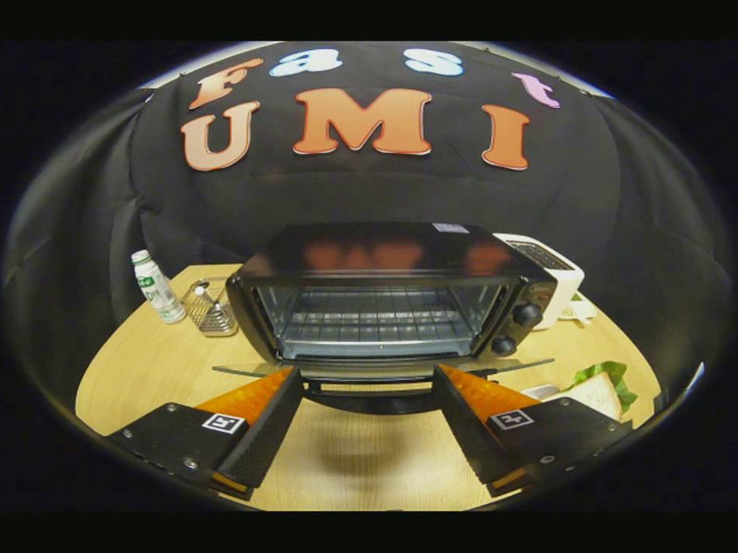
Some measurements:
Looking at this photo, is the small bottle seen at column 154, row 286 or pixel column 311, row 283 farther from where the picture was taken?
=> small bottle seen at column 154, row 286
Of pixel column 358, row 474 and pixel column 490, row 239, is the latter farther from the camera? Yes or no?
=> Yes
Need depth of pixel column 184, row 160 from the camera. Use meters.
=> 0.549
What's the range from the camera to pixel column 156, row 293 (meters)?
=> 0.383
